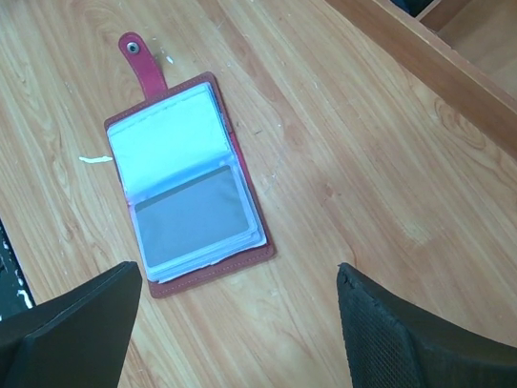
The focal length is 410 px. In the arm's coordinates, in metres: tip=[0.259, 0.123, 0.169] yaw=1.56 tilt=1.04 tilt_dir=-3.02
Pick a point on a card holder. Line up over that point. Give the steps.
Card holder: at (193, 204)
Where the gripper would land: (290, 278)
Error right in the picture ≈ -0.072 m
Error up in the picture ≈ 0.056 m
Picture right, in the arm's axes = (cos(yaw), sin(yaw)) = (cos(1.56), sin(1.56)) = (0.011, 1.000)
Picture up, in the arm's axes = (-sin(yaw), cos(yaw)) = (-1.000, 0.011)
Move = error right × picture right + error up × picture up = -0.072 × (0.011, 1.000) + 0.056 × (-1.000, 0.011) = (-0.057, -0.071) m
Goal = tip + move = (0.259, 0.123) + (-0.057, -0.071) = (0.202, 0.052) m
Distance to move = √((-0.057)² + (-0.071)²) = 0.091 m
Lined up already (within 0.02 m)? 0.091 ≥ 0.02, so no
